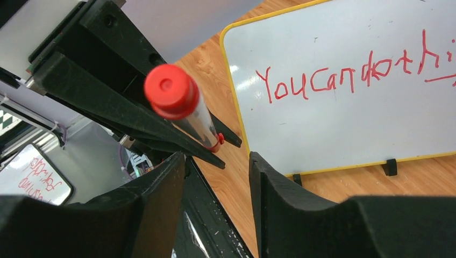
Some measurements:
the whiteboard seen at <376, 117> sideways correction:
Right by 24.4 cm
axial distance tip to the whiteboard seen at <376, 117>:
16.7 cm
fingertip distance (the red-ended marker seen at <171, 91>):
10.8 cm
